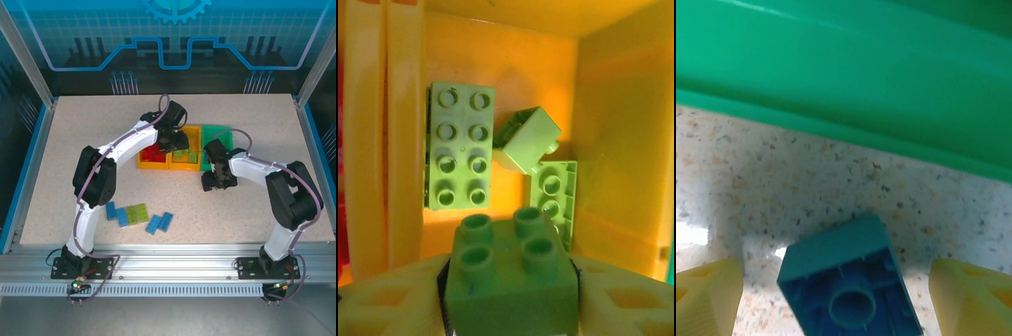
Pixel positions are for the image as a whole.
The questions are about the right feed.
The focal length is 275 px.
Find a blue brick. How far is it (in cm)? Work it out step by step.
Position in the image: (847, 287)
Endpoints: (793, 311), (898, 273)
Size in pixels = sqrt((898 - 793)^2 + (311 - 273)^2) = 112 px
True size ≈ 3.1 cm
Distance from the camera = focal length * true size / size in pixels = 275 * 3.1 / 112 = 7.6 cm
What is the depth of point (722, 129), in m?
0.085
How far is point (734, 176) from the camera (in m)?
0.089
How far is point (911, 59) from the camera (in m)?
0.038
